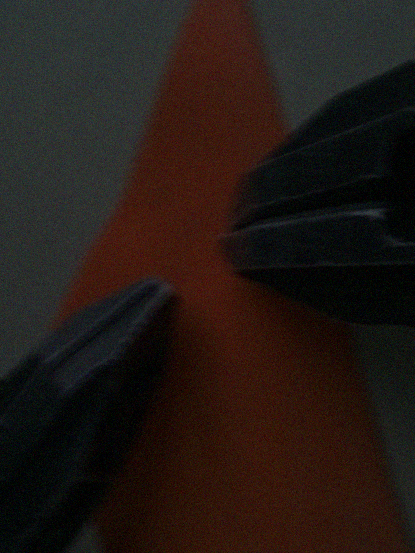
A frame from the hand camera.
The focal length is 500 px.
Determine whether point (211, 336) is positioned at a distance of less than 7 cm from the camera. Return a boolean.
False
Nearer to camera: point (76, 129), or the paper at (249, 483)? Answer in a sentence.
That's the paper at (249, 483).
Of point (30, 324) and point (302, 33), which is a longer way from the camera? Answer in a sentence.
Point (30, 324) is further away.
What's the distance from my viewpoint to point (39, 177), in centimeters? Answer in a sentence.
The depth is 14.9 cm.
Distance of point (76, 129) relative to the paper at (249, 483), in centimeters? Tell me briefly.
Best guess: 10.1 cm.
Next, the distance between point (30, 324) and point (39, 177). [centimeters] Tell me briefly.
Close to 4.6 cm.
